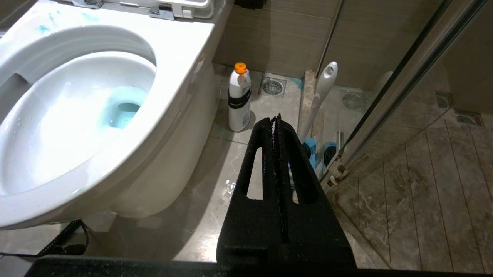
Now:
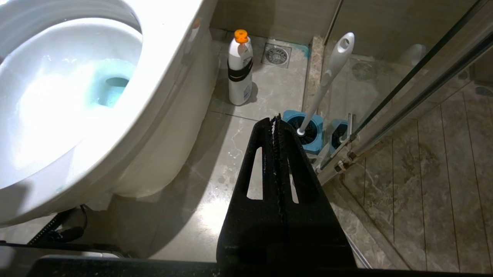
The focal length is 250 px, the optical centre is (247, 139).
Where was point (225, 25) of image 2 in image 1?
[226, 60]
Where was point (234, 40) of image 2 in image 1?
[234, 72]
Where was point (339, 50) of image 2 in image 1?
[325, 76]
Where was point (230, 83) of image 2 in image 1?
[230, 110]
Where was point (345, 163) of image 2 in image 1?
[336, 178]
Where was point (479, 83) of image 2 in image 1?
[459, 112]
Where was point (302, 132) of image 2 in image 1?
hidden
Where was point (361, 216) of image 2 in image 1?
[357, 236]
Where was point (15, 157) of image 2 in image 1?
[33, 171]
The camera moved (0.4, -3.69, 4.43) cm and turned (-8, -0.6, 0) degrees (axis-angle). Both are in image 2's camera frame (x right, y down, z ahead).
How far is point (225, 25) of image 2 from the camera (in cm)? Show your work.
Same point in image 1: (226, 60)
Lens distortion: small
With the camera's turn undone = (226, 60) rotated by (8, 0.6, 0) degrees = (228, 20)
Disparity in y = 20 − 25 = -5 px, too small to triangulate
Depth by eye ≈ 92.2 cm
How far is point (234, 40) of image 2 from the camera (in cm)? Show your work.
Same point in image 1: (234, 72)
Lens distortion: small
With the camera's turn undone = (234, 72) rotated by (8, 0.6, 0) degrees = (236, 33)
Disparity in y = 33 − 40 = -7 px, too small to triangulate
Depth by eye ≈ 59.0 cm
